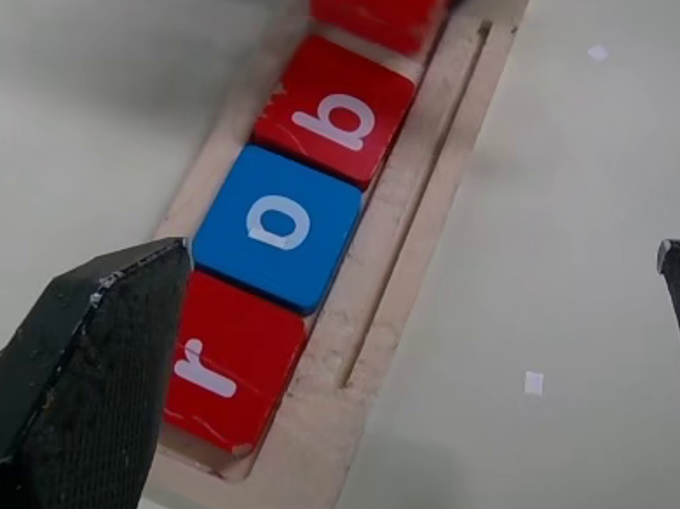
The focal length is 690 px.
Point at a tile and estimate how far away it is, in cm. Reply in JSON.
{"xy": [281, 220], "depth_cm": 15.4}
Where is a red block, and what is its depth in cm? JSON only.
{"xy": [335, 110], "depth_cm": 16.6}
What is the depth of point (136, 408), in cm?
8.1
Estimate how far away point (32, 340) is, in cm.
6.8
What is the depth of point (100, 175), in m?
0.159
